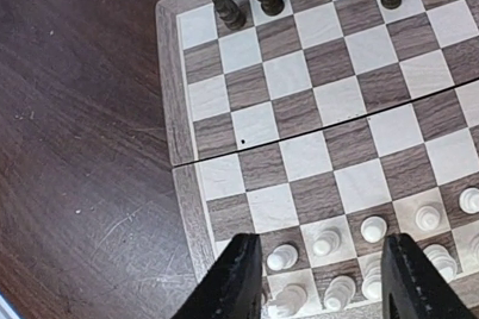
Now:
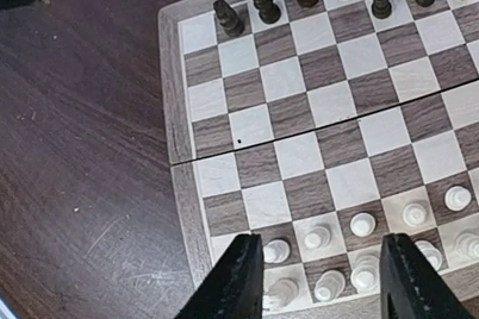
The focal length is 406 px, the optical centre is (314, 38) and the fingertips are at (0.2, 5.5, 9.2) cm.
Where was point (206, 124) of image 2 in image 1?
[208, 124]
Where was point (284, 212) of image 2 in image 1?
[291, 216]
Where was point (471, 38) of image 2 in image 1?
out of view
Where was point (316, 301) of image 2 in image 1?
[325, 308]
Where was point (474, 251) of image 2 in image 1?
out of view
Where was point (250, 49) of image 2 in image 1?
[253, 43]
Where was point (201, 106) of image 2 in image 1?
[203, 104]
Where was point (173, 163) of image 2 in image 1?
[174, 165]
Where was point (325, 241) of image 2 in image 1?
[335, 246]
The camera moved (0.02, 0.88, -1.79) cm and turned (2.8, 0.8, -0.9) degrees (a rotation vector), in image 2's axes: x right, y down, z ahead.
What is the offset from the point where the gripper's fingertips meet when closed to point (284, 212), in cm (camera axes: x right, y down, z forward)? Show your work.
Same point in image 1: (291, 216)
Lens distortion: large, but it mostly cancels out here
With the camera's turn undone = (291, 216) rotated by (-2.8, -0.8, 0.9) degrees = (282, 240)
Parallax in y = 240 - 212 = 28 px
Pixels from centre = 240 - 38 = 202 px
Depth = (focal length × move down - pixels from centre × move ahead) / parallax = (406 × 0.88 - 202 × (-1.79)) / 28 = (357.28 - (-361.58)) / 28 = 718.86 / 28 = 25.7 cm
Right of the camera ≈ -2.1 cm
Down from the camera ≈ 11.8 cm
Offset = (right, down, depth) - fingertips = (-2.1, 11.8, 25.7) - (0.2, 5.5, 9.2) = (-2.3, 6.3, 16.5) cm
Between the fingers? no
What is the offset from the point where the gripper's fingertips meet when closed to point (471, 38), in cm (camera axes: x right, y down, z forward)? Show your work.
Same point in image 1: out of view, so can't triangulate
Depth ≈ 28.5 cm
Right of the camera ≈ 11.6 cm
Down from the camera ≈ 0.0 cm
Offset = (right, down, depth) - fingertips = (11.6, 0.0, 28.5) - (0.2, 5.5, 9.2) = (11.4, -5.5, 19.3) cm
Between the fingers? no
